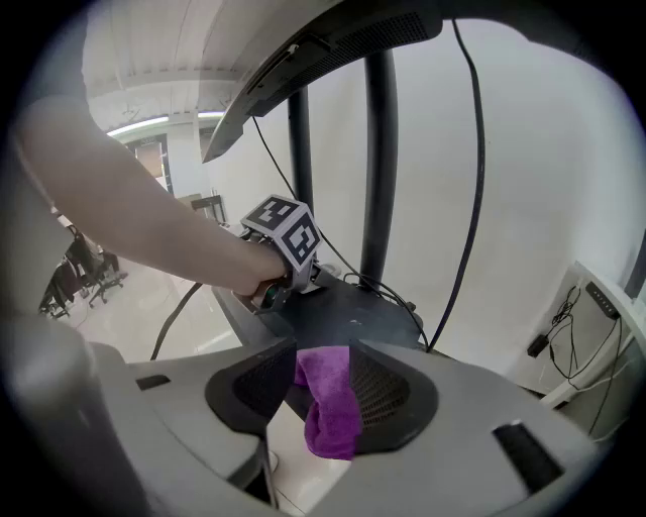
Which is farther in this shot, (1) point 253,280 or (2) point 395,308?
(2) point 395,308

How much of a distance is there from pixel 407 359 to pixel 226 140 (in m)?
0.60

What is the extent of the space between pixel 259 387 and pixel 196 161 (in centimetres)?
376.7

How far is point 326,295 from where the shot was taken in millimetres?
301

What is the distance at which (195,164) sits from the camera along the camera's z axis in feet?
7.05

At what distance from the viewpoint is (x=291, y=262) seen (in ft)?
0.65

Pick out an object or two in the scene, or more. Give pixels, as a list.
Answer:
- purple cloth (331, 409)

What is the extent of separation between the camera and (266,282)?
206 mm

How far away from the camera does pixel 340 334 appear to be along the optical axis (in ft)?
0.72

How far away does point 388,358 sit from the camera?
64mm

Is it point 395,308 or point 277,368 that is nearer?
point 277,368

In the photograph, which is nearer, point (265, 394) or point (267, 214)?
point (265, 394)

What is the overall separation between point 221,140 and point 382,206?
486 mm

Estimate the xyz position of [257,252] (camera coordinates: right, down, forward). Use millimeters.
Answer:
(-82, -8, 178)

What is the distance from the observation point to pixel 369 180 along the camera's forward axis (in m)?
0.23

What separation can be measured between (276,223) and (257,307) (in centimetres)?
11.9

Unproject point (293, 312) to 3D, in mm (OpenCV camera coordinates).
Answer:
(-58, 96, 266)

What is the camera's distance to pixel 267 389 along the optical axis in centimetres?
7.2
